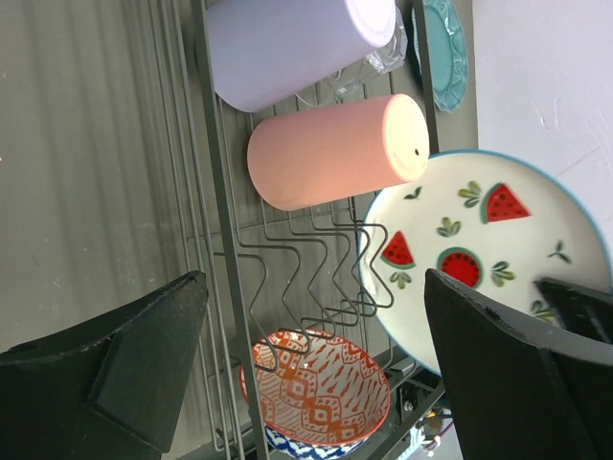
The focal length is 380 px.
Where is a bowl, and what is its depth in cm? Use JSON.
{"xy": [324, 400], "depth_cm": 31.7}
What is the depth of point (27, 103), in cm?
22.3
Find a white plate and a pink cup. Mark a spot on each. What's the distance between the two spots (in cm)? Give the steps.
White plate: at (484, 218), depth ≈ 31.1 cm
Pink cup: at (313, 157), depth ≈ 28.9 cm
Offset in the image plane ≈ 14.9 cm
Depth offset = 31.1 - 28.9 = 2.2 cm
Total distance = √(offset in the image plane² + depth offset²) = √(14.9² + 2.2²) = 15.1 cm
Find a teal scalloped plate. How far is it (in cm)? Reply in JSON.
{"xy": [443, 26], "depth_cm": 64.4}
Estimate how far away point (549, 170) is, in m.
0.722
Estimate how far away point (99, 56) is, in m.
0.252
